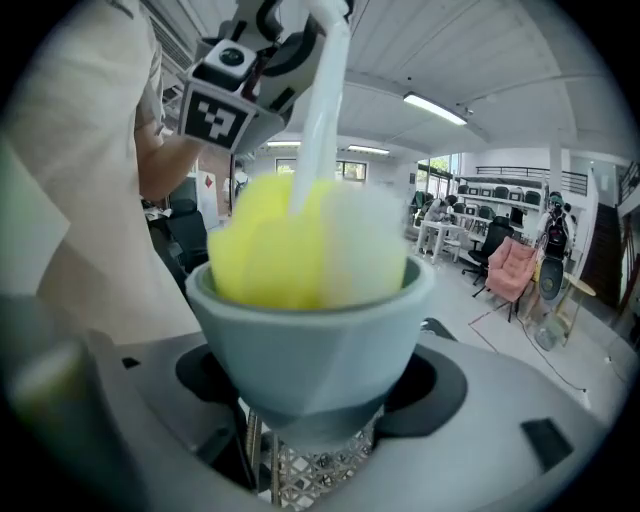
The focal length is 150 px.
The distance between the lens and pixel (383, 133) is 3.01m.
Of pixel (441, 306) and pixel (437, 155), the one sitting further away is pixel (437, 155).
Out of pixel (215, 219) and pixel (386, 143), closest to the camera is pixel (215, 219).
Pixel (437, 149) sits 3.10m from the camera.
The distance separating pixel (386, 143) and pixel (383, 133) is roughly 0.40m.
